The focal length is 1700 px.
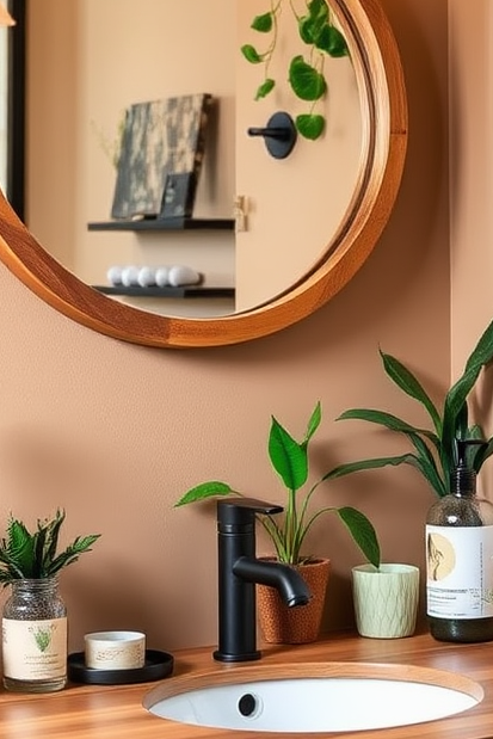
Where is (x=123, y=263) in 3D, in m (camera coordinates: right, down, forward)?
(-0.15, -0.13, 2.11)

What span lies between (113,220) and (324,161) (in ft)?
1.09

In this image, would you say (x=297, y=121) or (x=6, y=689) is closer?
(x=6, y=689)

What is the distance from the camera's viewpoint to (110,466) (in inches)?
83.5

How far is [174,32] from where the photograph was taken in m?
2.16

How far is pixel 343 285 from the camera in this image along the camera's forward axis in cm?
227

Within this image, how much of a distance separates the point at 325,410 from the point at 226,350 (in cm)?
18

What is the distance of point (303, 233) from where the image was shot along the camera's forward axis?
2.25 metres

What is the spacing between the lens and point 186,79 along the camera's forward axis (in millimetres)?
2168

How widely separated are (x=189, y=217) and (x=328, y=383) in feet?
1.04

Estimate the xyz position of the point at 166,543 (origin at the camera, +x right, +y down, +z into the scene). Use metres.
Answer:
(-0.10, 0.22, 2.16)

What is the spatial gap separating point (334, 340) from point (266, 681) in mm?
501

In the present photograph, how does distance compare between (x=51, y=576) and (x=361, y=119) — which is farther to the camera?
(x=361, y=119)

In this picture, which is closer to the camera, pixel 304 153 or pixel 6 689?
pixel 6 689

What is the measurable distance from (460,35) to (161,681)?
3.35 feet

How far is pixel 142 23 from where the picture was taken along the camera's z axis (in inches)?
84.2

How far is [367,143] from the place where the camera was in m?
2.30

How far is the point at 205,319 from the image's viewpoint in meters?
2.17

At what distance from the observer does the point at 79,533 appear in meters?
2.10

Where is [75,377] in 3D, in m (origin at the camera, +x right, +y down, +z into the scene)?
(-0.21, 0.01, 2.09)

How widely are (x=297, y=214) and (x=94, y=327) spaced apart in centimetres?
34
